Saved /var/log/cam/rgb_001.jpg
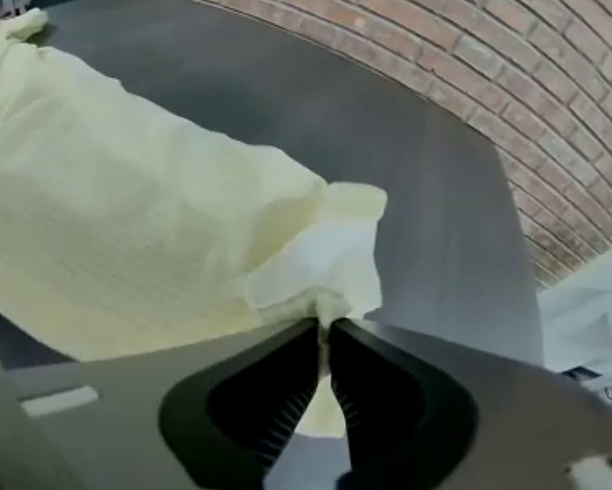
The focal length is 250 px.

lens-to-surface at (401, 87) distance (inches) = 19
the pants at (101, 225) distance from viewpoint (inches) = 6
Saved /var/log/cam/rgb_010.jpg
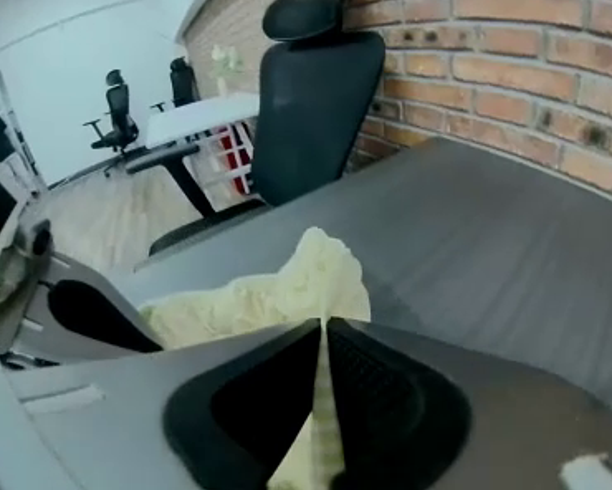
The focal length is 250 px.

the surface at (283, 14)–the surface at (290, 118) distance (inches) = 12
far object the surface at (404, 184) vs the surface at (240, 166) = surface at (240, 166)
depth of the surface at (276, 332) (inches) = 4
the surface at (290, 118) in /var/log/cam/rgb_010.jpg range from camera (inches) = 25
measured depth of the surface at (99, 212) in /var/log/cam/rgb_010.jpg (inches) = 80
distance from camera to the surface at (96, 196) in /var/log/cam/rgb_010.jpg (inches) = 92
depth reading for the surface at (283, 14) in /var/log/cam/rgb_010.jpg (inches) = 20
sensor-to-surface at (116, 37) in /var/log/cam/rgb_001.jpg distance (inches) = 11
